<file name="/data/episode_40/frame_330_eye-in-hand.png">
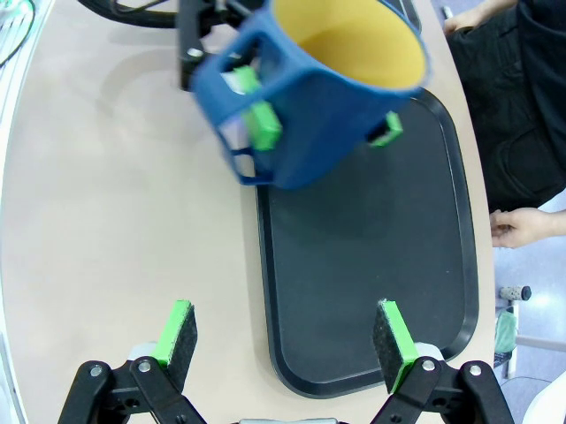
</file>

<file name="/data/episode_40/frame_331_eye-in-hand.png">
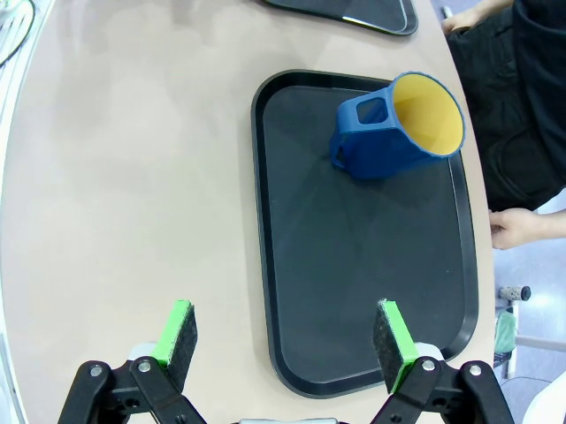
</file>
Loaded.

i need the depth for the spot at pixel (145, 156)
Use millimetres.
I'd estimate 288 millimeters.
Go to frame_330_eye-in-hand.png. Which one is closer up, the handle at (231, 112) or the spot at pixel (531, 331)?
The handle at (231, 112) is the nearer one.
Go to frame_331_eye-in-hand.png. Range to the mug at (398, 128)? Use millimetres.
Close to 214 millimeters.
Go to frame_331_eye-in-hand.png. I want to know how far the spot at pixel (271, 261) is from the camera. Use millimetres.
298 millimeters.
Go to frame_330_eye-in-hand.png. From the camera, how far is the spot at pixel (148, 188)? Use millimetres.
Looks like 284 millimeters.
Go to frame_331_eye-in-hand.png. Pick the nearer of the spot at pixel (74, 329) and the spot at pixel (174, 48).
Pretty sure it's the spot at pixel (74, 329).
